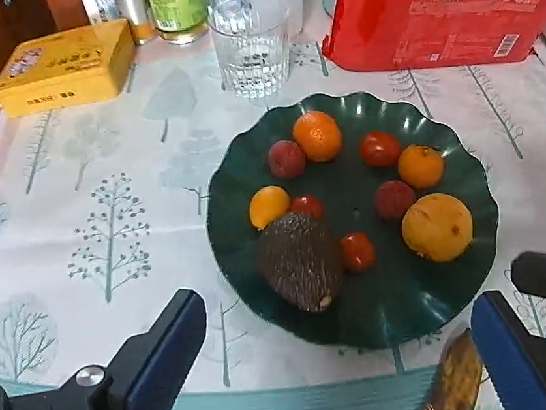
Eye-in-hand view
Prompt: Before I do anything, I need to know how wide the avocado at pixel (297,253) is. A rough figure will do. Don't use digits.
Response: Sixty-eight millimetres.

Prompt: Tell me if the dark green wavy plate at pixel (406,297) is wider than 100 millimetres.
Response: Yes.

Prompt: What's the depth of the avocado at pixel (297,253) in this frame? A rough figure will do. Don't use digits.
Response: Two hundred sixty millimetres.

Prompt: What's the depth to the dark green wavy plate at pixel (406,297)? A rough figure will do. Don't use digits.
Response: Two hundred ninety-nine millimetres.

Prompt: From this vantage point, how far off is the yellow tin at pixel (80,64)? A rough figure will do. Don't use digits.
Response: Three hundred seventy-six millimetres.

